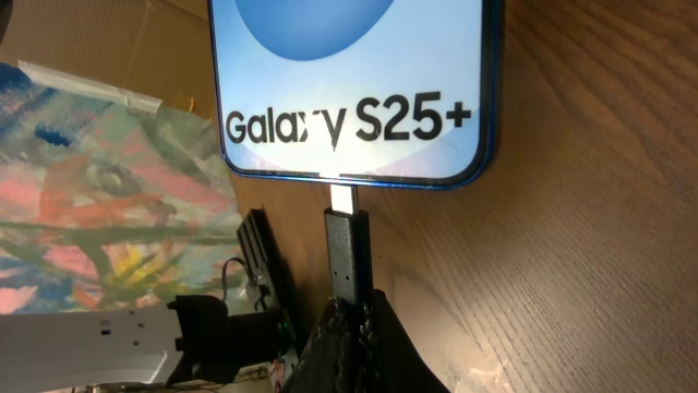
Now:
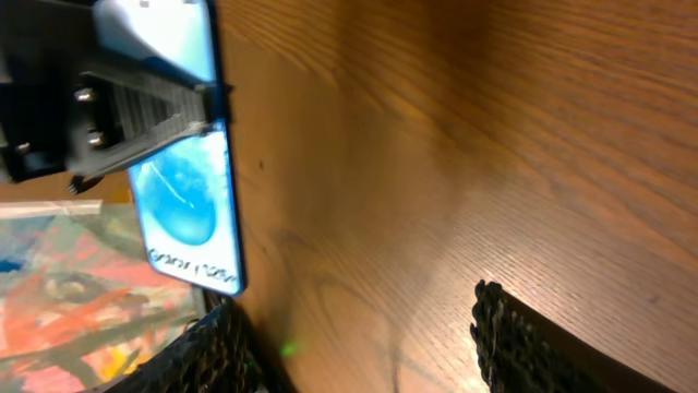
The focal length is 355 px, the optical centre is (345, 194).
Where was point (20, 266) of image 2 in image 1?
[68, 143]
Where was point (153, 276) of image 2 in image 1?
[186, 191]
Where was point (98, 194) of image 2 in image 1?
[161, 94]
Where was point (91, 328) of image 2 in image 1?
[117, 221]
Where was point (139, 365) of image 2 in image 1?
[150, 269]
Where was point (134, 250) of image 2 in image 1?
[178, 160]
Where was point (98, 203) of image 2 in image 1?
[158, 103]
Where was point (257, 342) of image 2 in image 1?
[296, 303]
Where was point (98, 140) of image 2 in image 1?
hidden
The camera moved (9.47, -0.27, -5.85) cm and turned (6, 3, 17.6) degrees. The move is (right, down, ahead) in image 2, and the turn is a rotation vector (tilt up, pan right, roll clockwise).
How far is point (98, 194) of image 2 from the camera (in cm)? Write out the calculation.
Same point in image 1: (161, 94)
Lens distortion: small
Without the rotation = (161, 94) rotated by (-6, -3, -17.6) degrees = (123, 194)
Shift in x = 123 - 98 = 25 px
Pixels from centre = 123 - 345 = -222 px
Depth = (focal length × move right - pixels from centre × move ahead) / shift = (355 × 9.47 - (-222) × (-5.85)) / 25 = (3361.85 - 1298.7) / 25 = 2063.15 / 25 = 82.5 cm
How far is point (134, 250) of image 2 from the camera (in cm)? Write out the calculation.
Same point in image 1: (178, 160)
Lens distortion: small
Without the rotation = (178, 160) rotated by (-6, -3, -17.6) degrees = (158, 253)
Shift in x = 158 - 134 = 24 px
Pixels from centre = 158 - 345 = -187 px
Depth = (focal length × move right - pixels from centre × move ahead) / shift = (355 × 9.47 - (-187) × (-5.85)) / 24 = (3361.85 - 1093.95) / 24 = 2267.9 / 24 = 94.5 cm
